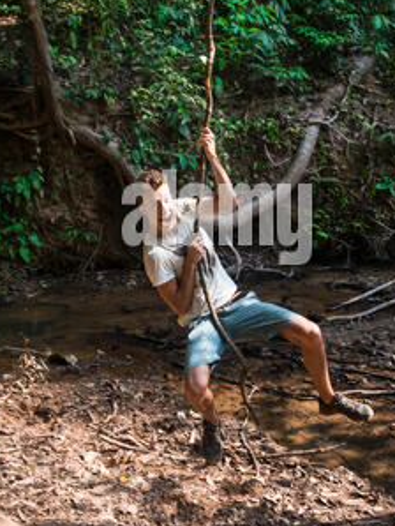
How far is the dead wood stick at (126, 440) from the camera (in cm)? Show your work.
Edge pixels: (99, 436), (145, 446)
True size ≈ 28.4 cm
Size in the image = √((145 - 99)² + (446 - 436)²) = 47 px
Focal length ≈ 560 px
Depth = focal length × true size / size in the image = 560 × 28.4 / 47 = 338.4 cm
